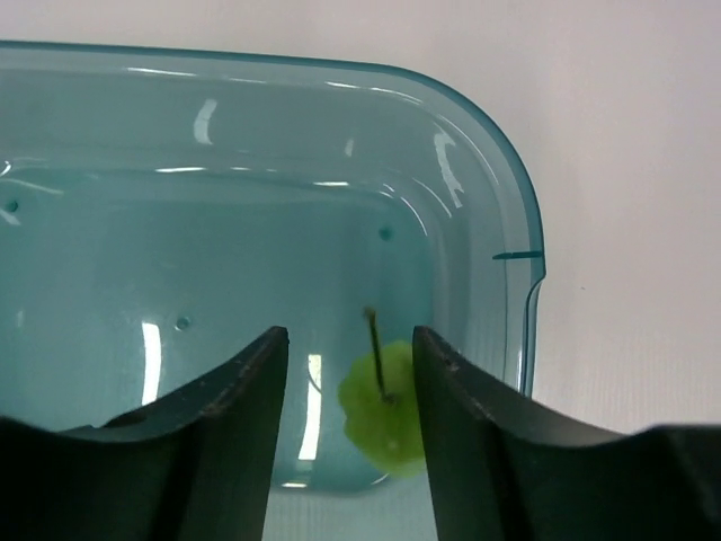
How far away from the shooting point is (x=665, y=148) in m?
0.26

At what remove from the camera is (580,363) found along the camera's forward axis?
0.26 metres

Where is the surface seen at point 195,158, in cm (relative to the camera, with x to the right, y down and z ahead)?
(-9.9, -6.9, 26.3)

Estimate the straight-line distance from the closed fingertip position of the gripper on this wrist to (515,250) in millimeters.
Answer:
81

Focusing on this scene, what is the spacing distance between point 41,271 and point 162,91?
149 mm

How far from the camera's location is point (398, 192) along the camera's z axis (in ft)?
0.85

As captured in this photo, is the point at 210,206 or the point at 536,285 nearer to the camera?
the point at 536,285

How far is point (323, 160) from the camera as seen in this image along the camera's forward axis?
253mm

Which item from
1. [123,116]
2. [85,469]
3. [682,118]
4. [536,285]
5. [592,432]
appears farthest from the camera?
[682,118]

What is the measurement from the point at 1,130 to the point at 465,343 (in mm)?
280

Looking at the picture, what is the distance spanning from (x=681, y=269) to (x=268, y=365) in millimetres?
259

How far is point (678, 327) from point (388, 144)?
0.20m

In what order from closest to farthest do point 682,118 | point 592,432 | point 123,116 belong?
point 592,432 → point 123,116 → point 682,118

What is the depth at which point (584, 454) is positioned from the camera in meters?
0.04

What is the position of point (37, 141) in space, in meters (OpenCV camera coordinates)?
(-0.189, -0.078, 0.256)

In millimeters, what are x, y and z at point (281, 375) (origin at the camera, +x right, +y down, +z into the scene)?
(-23, 29, 128)

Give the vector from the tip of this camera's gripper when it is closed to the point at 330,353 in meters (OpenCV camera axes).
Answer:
(-0.014, 0.027, 0.114)

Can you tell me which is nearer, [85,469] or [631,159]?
[85,469]

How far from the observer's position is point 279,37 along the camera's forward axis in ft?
0.90

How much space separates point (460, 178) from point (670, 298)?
0.16 metres

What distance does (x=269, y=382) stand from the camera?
111 millimetres

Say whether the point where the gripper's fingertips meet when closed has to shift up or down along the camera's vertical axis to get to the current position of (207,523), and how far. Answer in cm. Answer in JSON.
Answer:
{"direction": "down", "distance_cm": 2.0}

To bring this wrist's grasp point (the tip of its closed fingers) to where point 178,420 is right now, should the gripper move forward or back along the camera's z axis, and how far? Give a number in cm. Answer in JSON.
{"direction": "back", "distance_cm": 7.7}

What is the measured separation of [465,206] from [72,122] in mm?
219

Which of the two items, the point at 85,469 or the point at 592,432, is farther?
the point at 592,432

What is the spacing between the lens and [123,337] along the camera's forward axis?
26.9 cm

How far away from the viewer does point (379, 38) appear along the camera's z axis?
27.1cm
